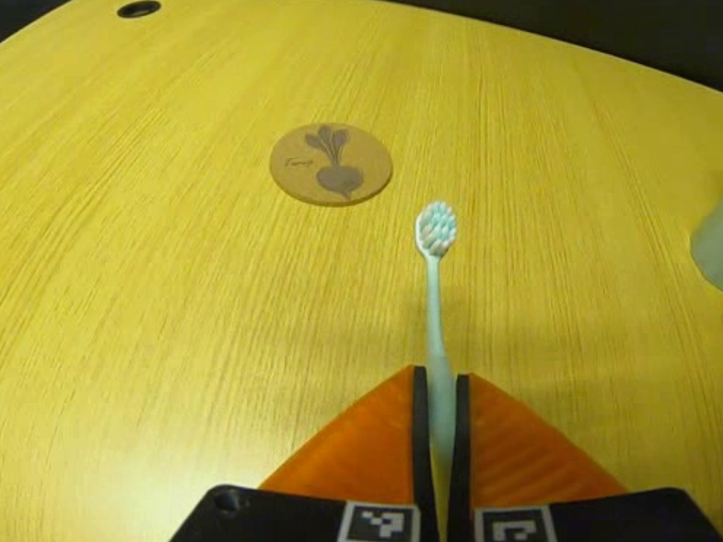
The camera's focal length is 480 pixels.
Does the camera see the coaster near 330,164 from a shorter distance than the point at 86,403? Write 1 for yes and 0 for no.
0

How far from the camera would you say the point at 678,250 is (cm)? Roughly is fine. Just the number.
29

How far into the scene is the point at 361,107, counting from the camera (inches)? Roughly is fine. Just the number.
14

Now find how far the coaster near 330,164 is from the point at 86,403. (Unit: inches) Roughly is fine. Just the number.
9

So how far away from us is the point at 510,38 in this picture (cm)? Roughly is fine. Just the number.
48

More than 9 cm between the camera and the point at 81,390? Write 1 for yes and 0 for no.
1

